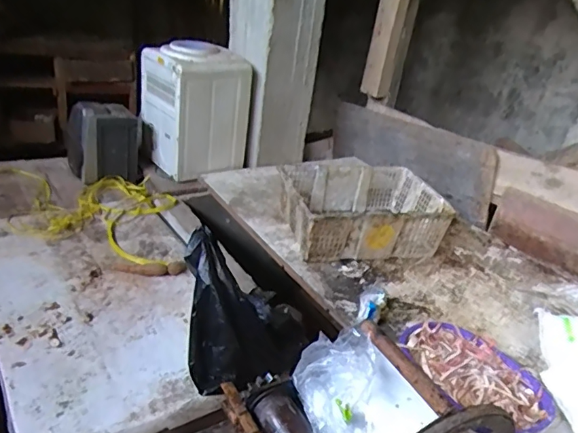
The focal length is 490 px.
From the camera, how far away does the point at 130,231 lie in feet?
4.896

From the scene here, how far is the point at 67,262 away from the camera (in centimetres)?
128.1

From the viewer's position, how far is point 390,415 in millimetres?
631

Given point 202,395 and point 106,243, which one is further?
point 106,243

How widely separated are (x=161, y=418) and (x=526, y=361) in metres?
0.834

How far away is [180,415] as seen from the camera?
0.922 m

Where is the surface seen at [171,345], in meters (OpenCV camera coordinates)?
(-0.264, 0.288, 1.074)

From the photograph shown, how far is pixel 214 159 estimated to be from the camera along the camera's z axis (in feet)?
5.875

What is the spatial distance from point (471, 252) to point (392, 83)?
2.756 ft

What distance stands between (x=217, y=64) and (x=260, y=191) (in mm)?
460

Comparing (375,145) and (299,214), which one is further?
(375,145)

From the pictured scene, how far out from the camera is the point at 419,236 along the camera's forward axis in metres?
1.485

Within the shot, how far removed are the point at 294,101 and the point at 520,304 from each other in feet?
3.581

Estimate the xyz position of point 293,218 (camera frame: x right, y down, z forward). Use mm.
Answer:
(11, 5, 1504)

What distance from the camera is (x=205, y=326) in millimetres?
947

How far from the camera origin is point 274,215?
1642 millimetres

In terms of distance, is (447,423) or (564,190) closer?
(447,423)

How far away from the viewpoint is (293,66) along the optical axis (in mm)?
1853

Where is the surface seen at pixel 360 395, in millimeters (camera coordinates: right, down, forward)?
(94, 235, 640)

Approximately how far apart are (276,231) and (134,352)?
1.988ft

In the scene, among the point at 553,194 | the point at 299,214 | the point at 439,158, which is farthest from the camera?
the point at 439,158

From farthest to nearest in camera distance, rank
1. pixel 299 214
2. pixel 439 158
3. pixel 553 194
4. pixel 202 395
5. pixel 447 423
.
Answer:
pixel 439 158, pixel 553 194, pixel 299 214, pixel 202 395, pixel 447 423

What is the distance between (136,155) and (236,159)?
0.386 m
